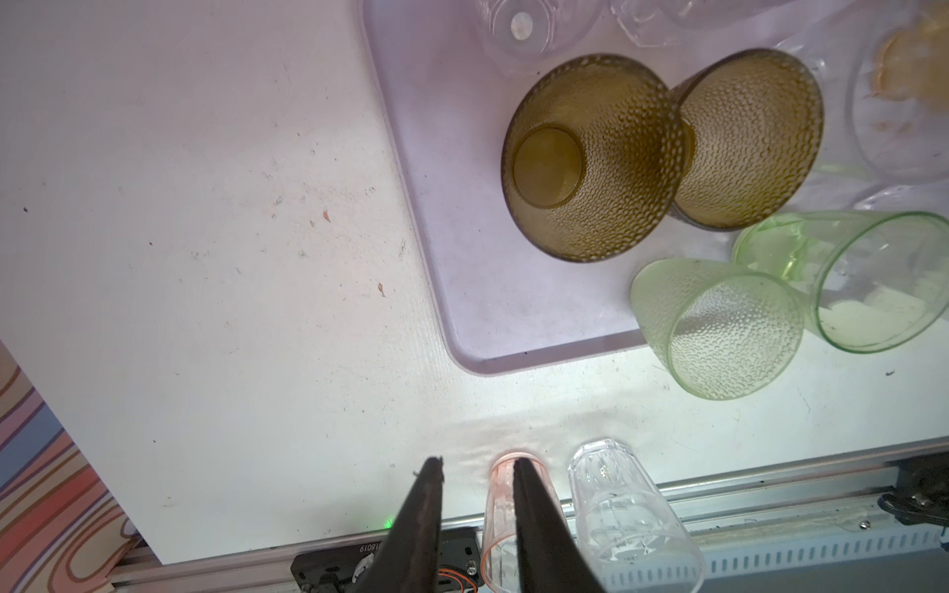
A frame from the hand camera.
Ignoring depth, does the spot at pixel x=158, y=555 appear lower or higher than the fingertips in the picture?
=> The spot at pixel x=158, y=555 is lower in the picture.
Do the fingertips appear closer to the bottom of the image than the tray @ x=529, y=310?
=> Yes.
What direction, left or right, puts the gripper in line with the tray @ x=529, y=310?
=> Right, as far as I can tell.
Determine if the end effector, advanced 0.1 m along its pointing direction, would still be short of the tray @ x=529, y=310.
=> yes
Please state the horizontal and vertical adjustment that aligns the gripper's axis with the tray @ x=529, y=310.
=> Shift 0.045 m to the right and 0.042 m down.
